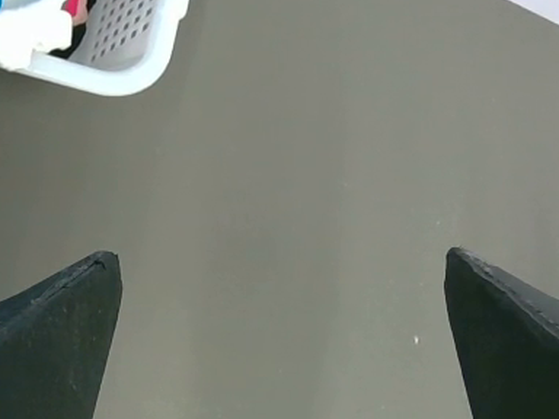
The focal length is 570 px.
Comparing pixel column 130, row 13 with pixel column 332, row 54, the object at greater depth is pixel column 332, row 54.
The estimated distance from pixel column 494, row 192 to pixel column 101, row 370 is 0.55 m.
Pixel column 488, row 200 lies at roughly 0.60 m from the camera.
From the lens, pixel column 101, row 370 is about 0.14 m away.
